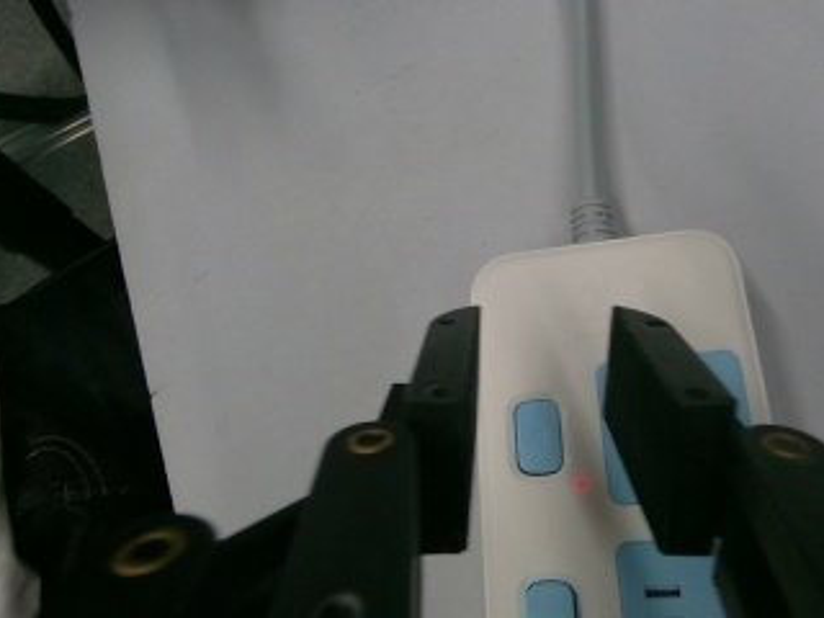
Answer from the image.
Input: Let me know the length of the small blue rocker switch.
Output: 1.8 cm
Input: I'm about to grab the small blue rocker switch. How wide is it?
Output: 1.0 cm
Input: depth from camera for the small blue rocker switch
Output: 13.7 cm
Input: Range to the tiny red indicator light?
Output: 13.2 cm
